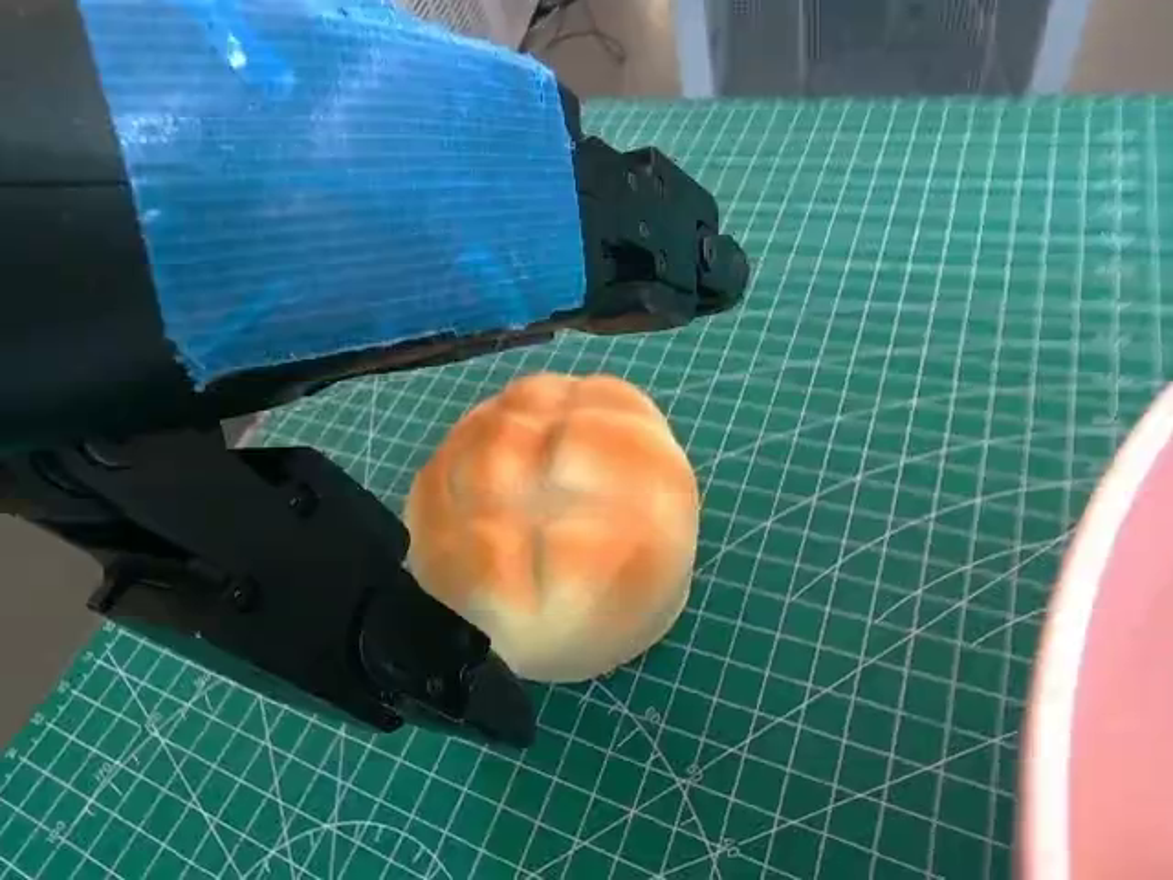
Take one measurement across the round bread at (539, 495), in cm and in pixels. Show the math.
Real size ≈ 6.9 cm
Edge pixels: (462, 417), (670, 626)
Size in the image = √((670 − 462)² + (626 − 417)²) = 295 px
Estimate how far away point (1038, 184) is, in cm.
24.2
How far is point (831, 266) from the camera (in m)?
0.242
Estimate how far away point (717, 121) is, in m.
0.312
